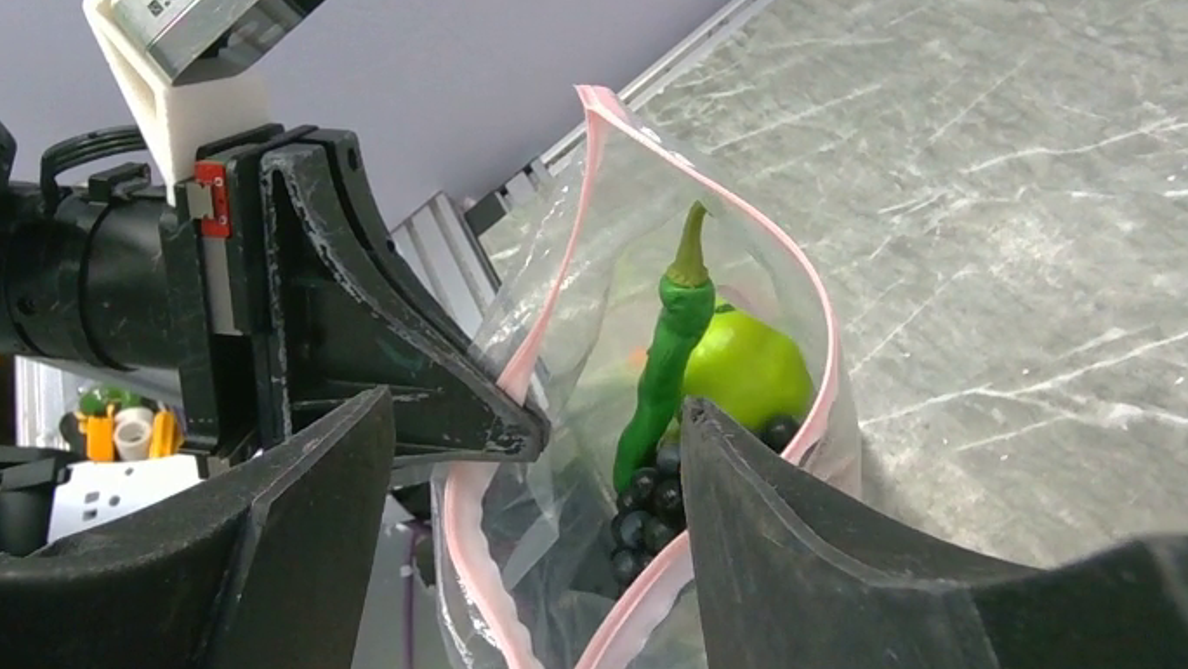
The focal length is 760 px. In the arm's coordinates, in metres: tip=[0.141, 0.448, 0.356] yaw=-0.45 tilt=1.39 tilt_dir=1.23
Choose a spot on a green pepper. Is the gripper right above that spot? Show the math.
Green pepper: at (688, 313)
Spot straight below the gripper: (858, 605)
Error right in the image ≈ 0.006 m, ignoring height (the point only appears left of the landing spot because of the viewpoint)
Error up in the image ≈ 0.059 m
Image right, in the arm's axes = (cos(yaw), sin(yaw)) = (cos(-0.45), sin(-0.45)) = (0.900, -0.435)
Image up, in the arm's axes = (-sin(yaw), cos(yaw)) = (0.435, 0.900)
Move = error right · image right + error up · image up = 0.006 · (0.900, -0.435) + 0.059 · (0.435, 0.900) = (0.031, 0.050) m
New position = tip + move = (0.141, 0.448) + (0.031, 0.050) = (0.172, 0.498) m
Distance to move = √(0.031² + 0.050²) = 0.059 m
Lined up (within 0.02 m)? 0.059 ≥ 0.02, so no
